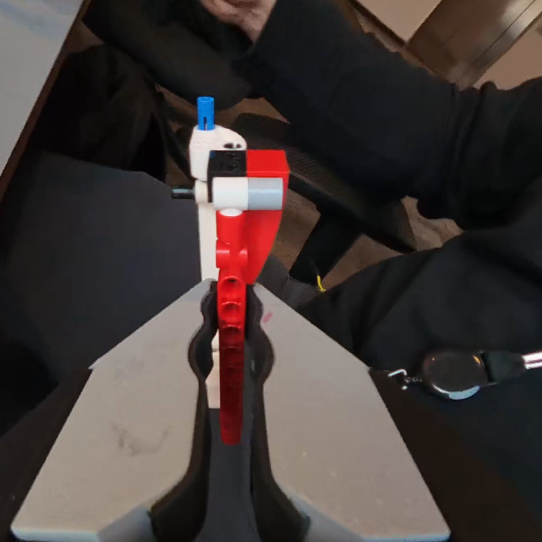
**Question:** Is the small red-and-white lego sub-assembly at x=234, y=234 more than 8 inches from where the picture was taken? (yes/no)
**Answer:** no

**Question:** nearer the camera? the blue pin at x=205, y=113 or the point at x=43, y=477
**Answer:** point at x=43, y=477

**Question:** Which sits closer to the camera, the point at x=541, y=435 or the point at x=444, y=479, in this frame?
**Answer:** point at x=444, y=479

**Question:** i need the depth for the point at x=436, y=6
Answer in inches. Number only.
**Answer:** 207.9

